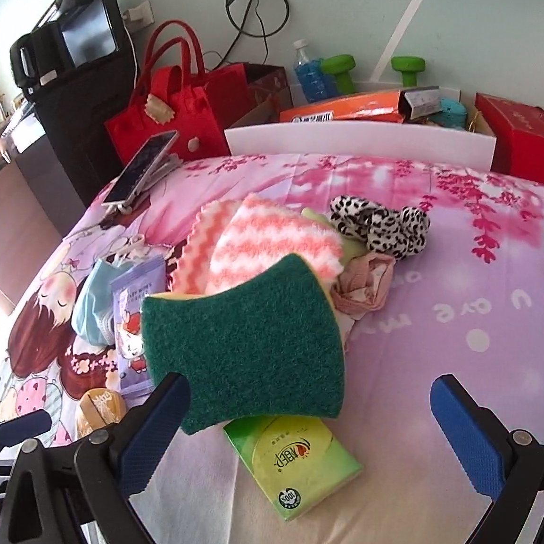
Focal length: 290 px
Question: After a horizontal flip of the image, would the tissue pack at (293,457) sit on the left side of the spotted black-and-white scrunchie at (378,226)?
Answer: no

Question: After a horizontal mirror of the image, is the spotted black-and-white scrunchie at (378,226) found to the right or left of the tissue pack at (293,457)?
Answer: left

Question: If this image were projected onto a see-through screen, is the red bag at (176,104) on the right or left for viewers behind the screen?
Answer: right

